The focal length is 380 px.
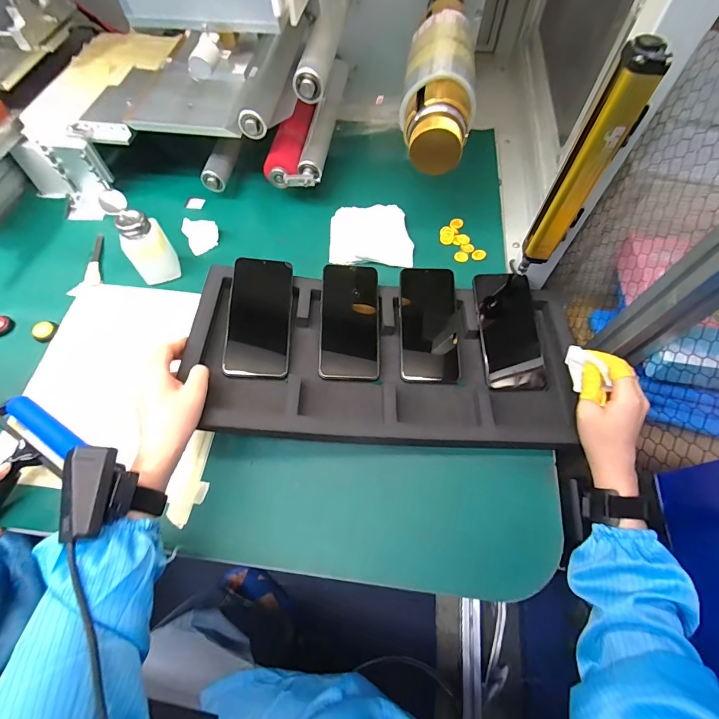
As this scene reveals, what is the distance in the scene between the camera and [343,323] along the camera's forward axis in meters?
0.591

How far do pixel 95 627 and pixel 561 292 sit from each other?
73.1 centimetres

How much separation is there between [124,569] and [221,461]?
17.1 centimetres

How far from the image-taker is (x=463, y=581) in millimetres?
412

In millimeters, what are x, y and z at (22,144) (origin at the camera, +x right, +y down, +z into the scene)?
(-537, -342, 609)

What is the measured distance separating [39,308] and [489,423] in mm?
678

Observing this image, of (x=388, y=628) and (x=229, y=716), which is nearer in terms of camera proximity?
(x=229, y=716)

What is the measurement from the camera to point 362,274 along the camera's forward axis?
1.919ft

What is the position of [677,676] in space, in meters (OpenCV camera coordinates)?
(0.245, 0.244, 0.294)

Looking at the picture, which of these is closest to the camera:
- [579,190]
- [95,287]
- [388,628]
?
[579,190]

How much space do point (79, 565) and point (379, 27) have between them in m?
0.887

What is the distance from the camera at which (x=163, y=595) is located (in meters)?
0.747

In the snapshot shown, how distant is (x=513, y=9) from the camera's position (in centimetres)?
86.8

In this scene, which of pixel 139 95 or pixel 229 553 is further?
pixel 139 95

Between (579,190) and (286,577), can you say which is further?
(286,577)

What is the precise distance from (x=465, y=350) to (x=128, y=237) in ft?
1.574

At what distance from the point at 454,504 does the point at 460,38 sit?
2.046 feet

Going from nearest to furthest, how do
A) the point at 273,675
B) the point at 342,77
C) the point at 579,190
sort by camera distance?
the point at 579,190 → the point at 273,675 → the point at 342,77

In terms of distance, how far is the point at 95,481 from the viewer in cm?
29.6

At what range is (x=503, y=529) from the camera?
42.7 centimetres

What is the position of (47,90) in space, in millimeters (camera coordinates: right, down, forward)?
(-511, -440, 625)

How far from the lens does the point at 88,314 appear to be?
1.859 ft

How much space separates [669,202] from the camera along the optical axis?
1.415ft
